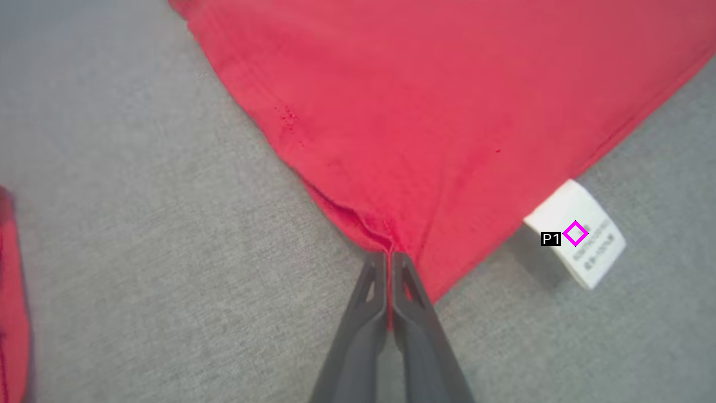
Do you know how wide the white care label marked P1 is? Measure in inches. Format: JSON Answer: {"result_in": 1.2}
